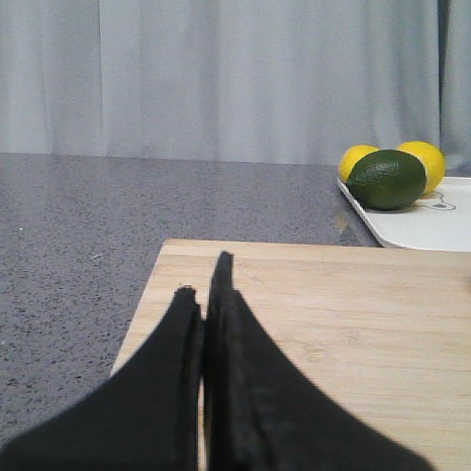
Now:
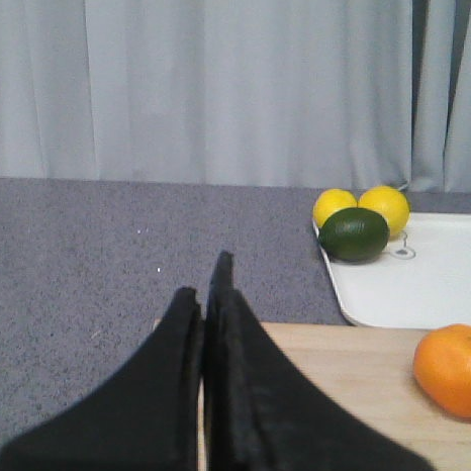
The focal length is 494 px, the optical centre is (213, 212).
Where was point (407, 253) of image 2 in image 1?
[446, 206]
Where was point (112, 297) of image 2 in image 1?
[116, 233]
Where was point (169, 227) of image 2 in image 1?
[180, 188]
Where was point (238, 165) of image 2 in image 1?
[253, 140]
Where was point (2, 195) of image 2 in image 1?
[3, 167]
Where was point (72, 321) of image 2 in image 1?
[69, 249]
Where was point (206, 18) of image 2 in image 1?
out of view
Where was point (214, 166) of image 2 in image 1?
[229, 141]
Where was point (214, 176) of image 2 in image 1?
[228, 153]
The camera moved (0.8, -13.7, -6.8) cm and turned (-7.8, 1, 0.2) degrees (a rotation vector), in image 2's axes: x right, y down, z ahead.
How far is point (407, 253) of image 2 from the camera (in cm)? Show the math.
In image 1: (446, 206)
Lens distortion: small
Corrected for the turn = (446, 206) rotated by (7.8, -1, -0.2) degrees = (438, 138)
Parallax in y = 138 - 253 = -115 px
Pixels from centre = 138 - 212 = -74 px
Depth = (focal length · move down - pixels from centre · move ahead) / parallax = (494 · (-13.7) - (-74) · (-6.8)) / (-115) = (-6767.8 - 503.2) / (-115) = -7271 / (-115) = 63.2 cm
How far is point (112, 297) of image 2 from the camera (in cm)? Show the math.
In image 1: (116, 233)
Lens distortion: small
Corrected for the turn = (116, 233) rotated by (7.8, -1, -0.2) degrees = (107, 166)
Parallax in y = 166 - 297 = -131 px
Pixels from centre = 166 - 212 = -46 px
Depth = (focal length · move down - pixels from centre · move ahead) / parallax = (494 · (-13.7) - (-46) · (-6.8)) / (-131) = (-6767.8 - 312.8) / (-131) = -7080.6 / (-131) = 54.1 cm
